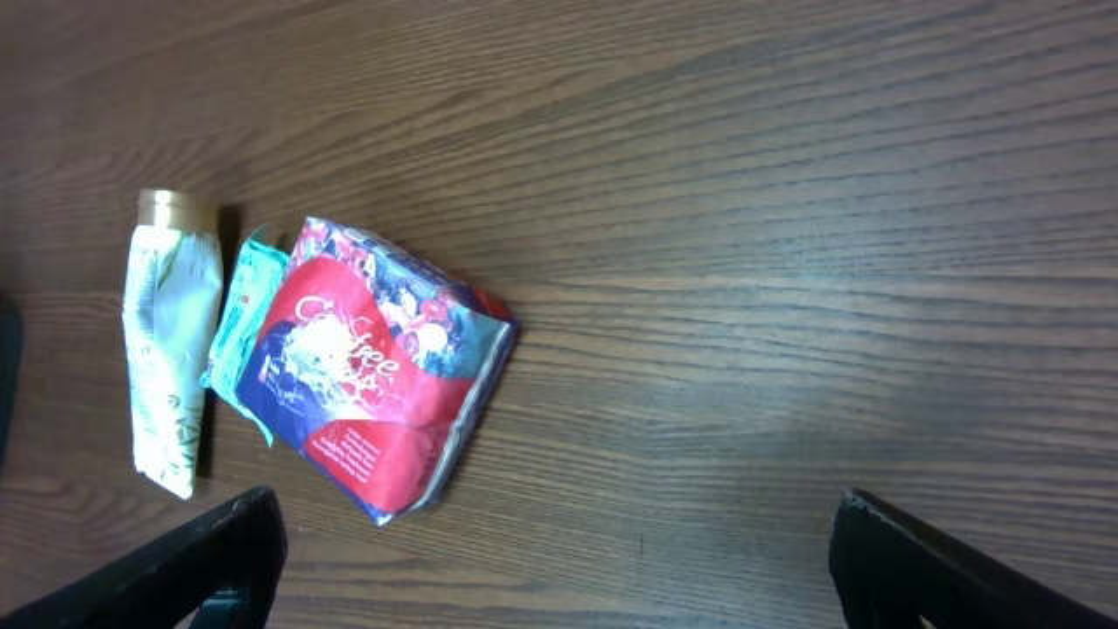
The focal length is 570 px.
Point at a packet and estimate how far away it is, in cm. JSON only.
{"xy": [381, 348], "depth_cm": 28.3}
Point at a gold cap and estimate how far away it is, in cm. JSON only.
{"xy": [172, 210], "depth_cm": 38.5}
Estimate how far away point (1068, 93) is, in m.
0.234
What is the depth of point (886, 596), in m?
0.080
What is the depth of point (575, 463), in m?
0.301
